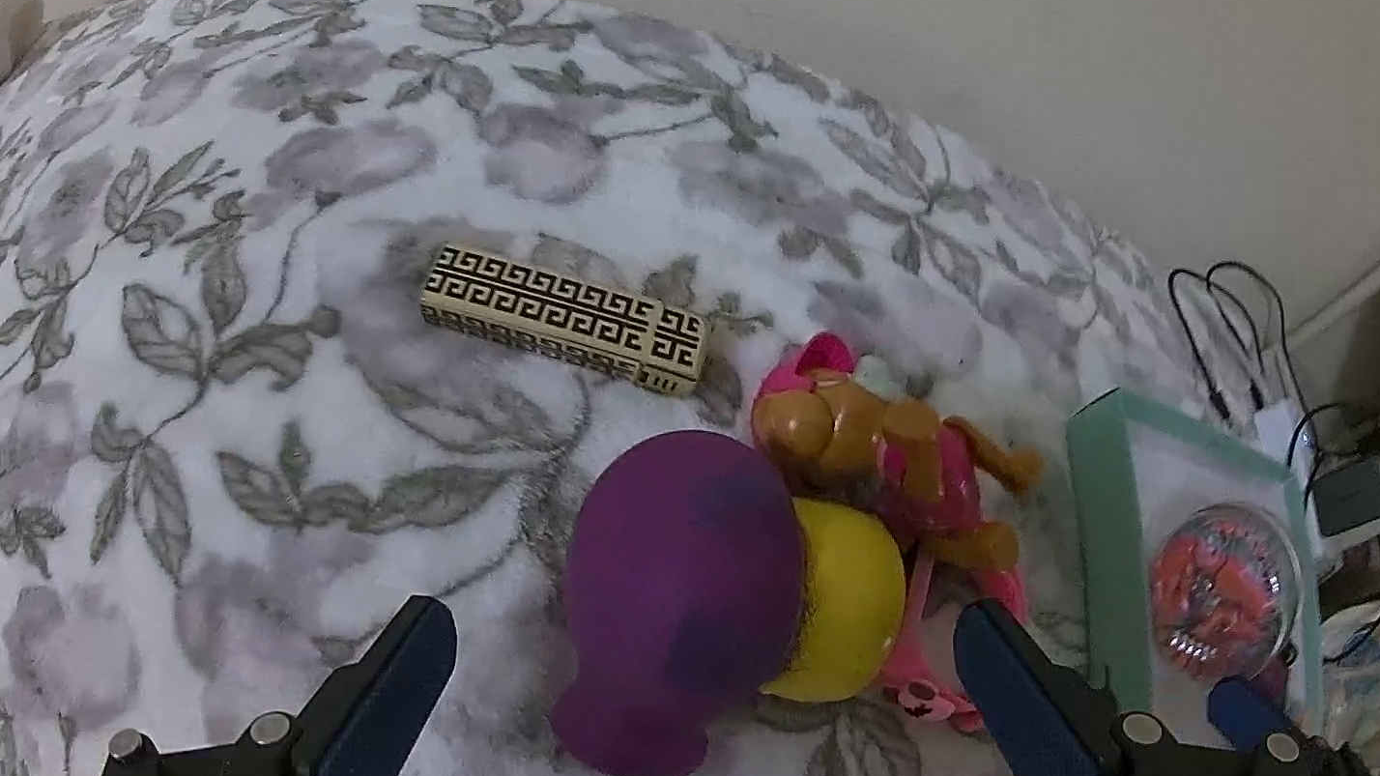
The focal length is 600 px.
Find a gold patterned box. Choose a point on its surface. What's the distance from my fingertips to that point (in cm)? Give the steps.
Where the fingertips would meet: pixel (699, 587), depth ~ 13.1 cm
Gold patterned box: pixel (564, 330), depth ~ 15.1 cm
Forward = object depth - fingertip depth = 15.1 - 13.1 = 2.0 cm
Right of the fingertips ~ -3.5 cm
Down from the fingertips ~ -6.1 cm
Straight-line distance = sqrt(forward**2 + right**2 + down**2) = sqrt(2.0**2 + (-3.5)**2 + (-6.1)**2) = 7.3 cm
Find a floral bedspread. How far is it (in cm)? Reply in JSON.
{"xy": [221, 253], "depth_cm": 14.3}
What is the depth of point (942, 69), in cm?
27.8
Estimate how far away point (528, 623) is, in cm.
13.2
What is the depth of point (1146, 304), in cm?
28.1
